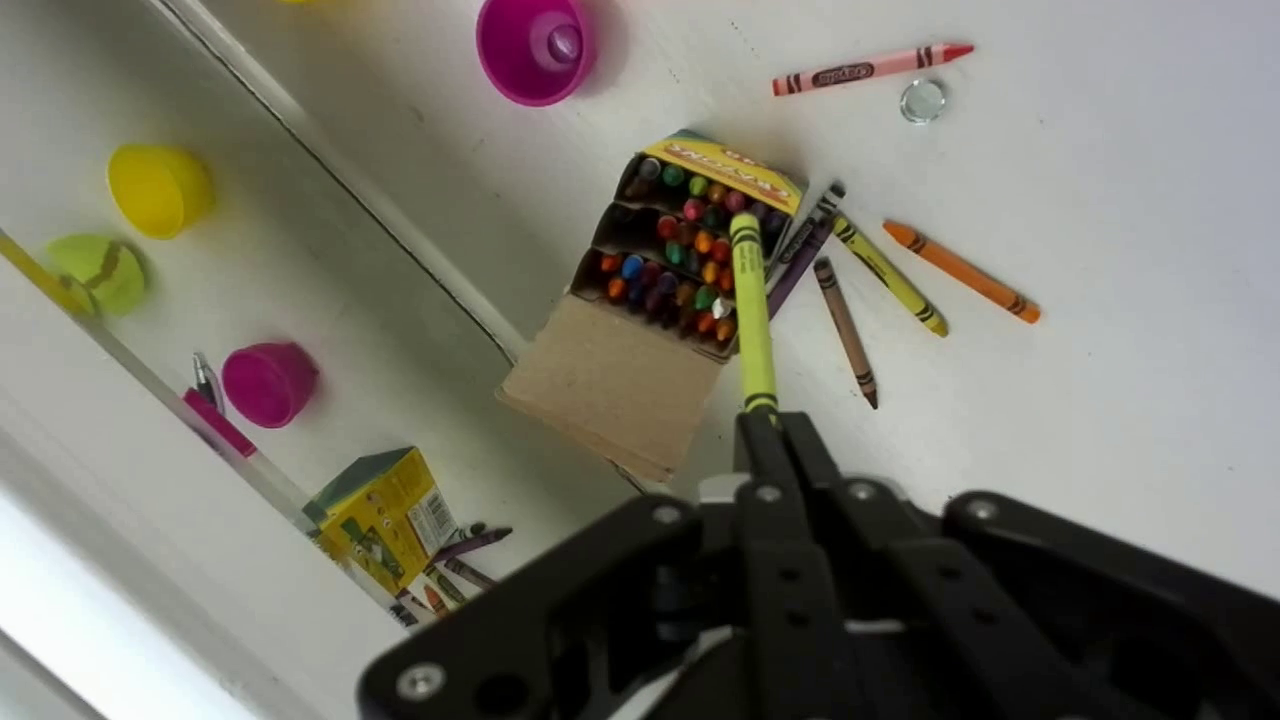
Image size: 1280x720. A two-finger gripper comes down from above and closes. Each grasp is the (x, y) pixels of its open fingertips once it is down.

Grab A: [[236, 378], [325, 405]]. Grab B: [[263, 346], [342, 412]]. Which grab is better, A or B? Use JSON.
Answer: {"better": "A", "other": "finger_hits_object"}

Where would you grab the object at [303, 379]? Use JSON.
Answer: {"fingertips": [[244, 329], [313, 423]]}

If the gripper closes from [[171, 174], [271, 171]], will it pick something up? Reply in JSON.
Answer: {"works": false, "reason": "finger_hits_object"}

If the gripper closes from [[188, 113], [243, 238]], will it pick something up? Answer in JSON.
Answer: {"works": false, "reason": "slips"}

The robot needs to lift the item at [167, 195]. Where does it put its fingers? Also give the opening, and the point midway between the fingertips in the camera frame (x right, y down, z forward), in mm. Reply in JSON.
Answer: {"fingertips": [[152, 123], [204, 245]], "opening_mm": 79, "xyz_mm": [-301, -115, 474]}

